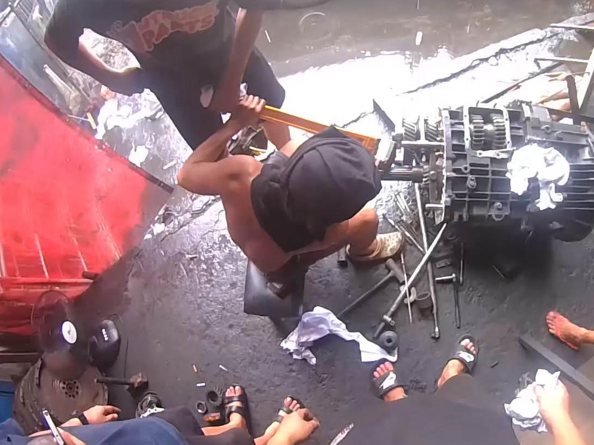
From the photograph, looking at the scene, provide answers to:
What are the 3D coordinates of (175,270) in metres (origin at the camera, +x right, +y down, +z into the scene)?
(-0.675, 0.250, 1.734)

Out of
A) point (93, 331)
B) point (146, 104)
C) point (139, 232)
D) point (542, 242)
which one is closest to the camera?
point (542, 242)

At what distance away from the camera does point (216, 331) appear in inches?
61.60

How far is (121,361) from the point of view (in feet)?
5.336

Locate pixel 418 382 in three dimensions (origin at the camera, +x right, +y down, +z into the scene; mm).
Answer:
(504, 715, 1289)

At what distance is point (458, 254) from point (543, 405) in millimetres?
1005

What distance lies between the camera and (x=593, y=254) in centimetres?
123.1

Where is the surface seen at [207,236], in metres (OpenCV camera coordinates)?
(-0.479, 0.072, 1.737)

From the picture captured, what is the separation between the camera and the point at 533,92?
4.976 feet

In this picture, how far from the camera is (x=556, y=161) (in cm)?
96.1

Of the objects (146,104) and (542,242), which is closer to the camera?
(542,242)

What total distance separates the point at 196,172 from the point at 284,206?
0.343 meters

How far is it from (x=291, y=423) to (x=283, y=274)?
68.2cm

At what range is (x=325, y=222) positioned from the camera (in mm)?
726

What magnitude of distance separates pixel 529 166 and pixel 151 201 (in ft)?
6.702

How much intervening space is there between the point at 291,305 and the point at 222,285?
0.466 meters

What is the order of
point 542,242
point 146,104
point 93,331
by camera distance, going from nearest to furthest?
point 542,242, point 93,331, point 146,104

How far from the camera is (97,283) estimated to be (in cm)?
180.6

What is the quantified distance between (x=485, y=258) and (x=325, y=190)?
104.2 cm

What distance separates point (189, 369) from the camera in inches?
60.64

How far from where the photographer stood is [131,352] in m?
1.670

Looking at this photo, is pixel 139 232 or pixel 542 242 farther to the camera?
pixel 139 232
